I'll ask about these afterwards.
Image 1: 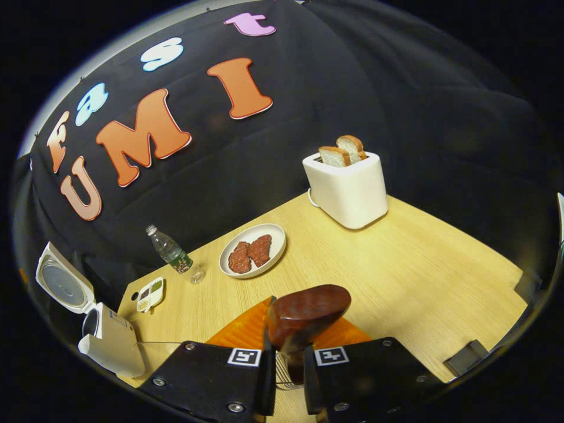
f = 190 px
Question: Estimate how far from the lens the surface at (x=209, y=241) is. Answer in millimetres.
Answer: Its depth is about 801 mm.

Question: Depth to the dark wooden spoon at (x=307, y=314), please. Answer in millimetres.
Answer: Looks like 66 mm.

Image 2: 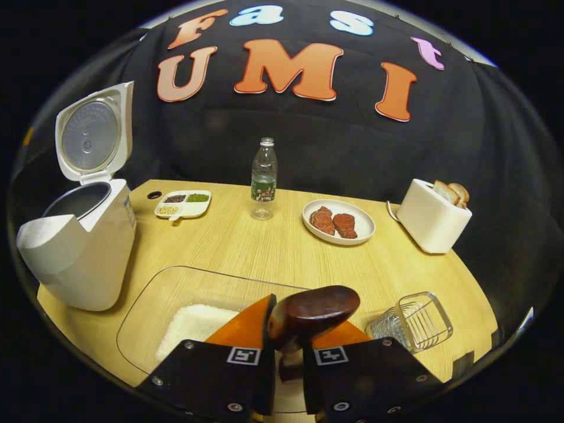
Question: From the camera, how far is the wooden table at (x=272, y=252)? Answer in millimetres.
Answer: 406 mm, roughly.

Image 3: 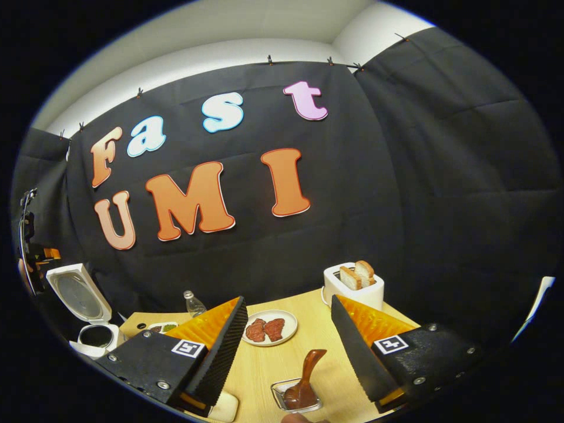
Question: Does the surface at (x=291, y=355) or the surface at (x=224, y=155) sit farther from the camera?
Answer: the surface at (x=224, y=155)

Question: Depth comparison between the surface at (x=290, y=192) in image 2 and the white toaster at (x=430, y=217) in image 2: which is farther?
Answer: The surface at (x=290, y=192) in image 2 lies farther out.

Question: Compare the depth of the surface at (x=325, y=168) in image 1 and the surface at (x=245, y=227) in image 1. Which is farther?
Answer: The surface at (x=245, y=227) in image 1, it's more distant.

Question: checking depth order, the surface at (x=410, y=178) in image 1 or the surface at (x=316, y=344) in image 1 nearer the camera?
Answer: The closer one is the surface at (x=316, y=344) in image 1.

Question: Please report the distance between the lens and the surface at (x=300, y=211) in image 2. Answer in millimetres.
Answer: It's 579 mm away.

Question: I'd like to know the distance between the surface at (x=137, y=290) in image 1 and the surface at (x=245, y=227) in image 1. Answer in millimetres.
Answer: Looks like 641 mm.

